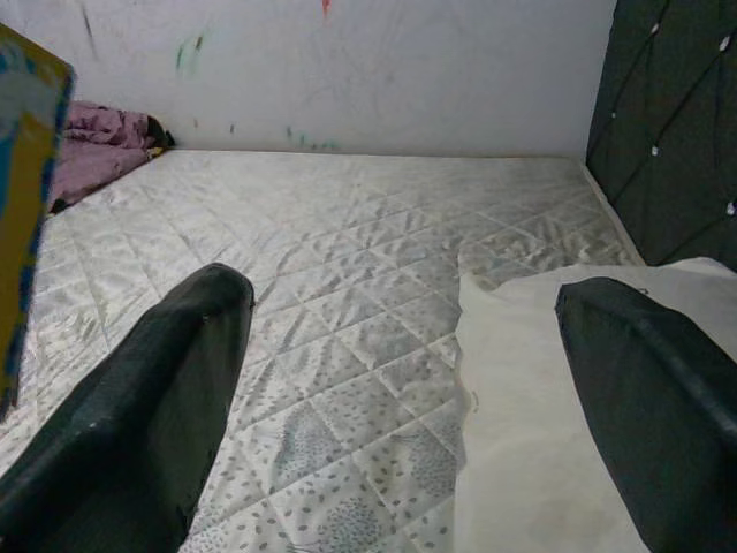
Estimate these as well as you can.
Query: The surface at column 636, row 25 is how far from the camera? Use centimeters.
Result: 93.5cm
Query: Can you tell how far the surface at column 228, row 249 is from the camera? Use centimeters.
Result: 92.8cm
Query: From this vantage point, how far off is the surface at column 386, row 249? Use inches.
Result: 35.6in
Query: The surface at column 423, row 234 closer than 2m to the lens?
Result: yes
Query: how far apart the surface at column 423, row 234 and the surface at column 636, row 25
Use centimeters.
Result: 59.3cm
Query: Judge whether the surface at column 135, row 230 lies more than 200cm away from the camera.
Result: no
